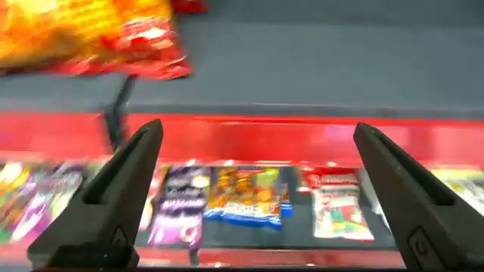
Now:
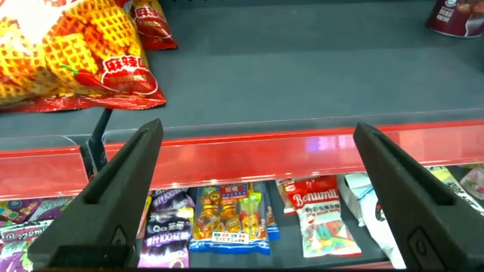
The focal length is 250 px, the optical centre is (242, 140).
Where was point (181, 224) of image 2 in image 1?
[197, 191]
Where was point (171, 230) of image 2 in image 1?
[186, 197]
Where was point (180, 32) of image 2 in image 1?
out of view
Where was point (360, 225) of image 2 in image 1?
[375, 213]
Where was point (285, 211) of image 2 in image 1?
[301, 189]
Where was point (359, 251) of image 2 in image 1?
[371, 238]
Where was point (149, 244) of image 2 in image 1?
[165, 207]
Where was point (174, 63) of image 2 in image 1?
[200, 29]
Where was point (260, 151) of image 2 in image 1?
[286, 136]
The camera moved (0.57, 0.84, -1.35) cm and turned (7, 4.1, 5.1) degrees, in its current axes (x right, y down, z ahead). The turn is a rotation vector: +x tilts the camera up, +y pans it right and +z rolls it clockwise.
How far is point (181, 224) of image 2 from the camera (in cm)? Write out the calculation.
Same point in image 1: (197, 191)
Lens distortion: small
Corrected for the turn = (197, 191) rotated by (-7, -4.1, -5.1) degrees = (183, 230)
Disparity in y = 230 − 224 = 6 px, too small to triangulate
Depth ≈ 54.0 cm
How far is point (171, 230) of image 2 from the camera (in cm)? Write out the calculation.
Same point in image 1: (186, 197)
Lens distortion: small
Corrected for the turn = (186, 197) rotated by (-7, -4.1, -5.1) degrees = (171, 238)
Disparity in y = 238 − 230 = 8 px, too small to triangulate
Depth ≈ 53.3 cm
